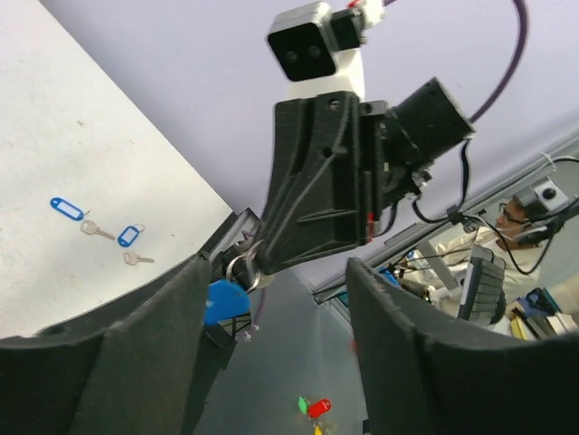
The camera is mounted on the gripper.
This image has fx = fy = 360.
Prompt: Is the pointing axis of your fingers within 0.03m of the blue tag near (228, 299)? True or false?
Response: false

